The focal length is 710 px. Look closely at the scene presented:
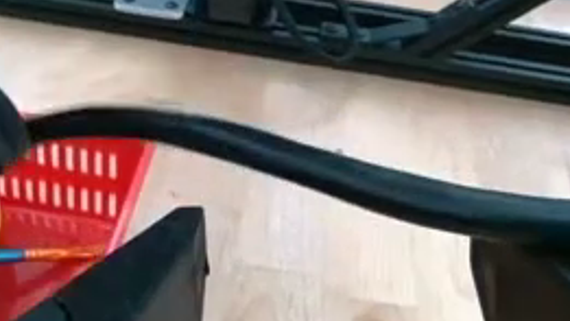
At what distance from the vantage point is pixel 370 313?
0.353 meters

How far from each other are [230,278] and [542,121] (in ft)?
0.866

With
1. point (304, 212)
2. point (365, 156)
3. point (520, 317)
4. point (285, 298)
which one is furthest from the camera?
point (365, 156)

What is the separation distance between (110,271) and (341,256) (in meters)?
0.302

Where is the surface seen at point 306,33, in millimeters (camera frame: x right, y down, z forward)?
(15, -92, 508)

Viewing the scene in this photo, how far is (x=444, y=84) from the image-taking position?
1.677ft

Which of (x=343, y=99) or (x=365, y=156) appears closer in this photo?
(x=365, y=156)

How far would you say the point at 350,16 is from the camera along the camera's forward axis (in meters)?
0.534

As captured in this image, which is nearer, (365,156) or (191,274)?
(191,274)

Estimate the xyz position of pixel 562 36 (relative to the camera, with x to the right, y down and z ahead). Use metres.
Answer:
(0.219, -0.099, 0.556)

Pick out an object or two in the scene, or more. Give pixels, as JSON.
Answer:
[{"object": "tray", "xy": [75, 173]}]

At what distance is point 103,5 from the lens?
497mm

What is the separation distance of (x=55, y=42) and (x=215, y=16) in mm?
113

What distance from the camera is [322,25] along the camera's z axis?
50.3 cm

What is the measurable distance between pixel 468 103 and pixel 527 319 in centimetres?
42.7

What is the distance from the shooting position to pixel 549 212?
0.085 m

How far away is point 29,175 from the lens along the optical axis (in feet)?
1.126

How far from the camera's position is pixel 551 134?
486mm
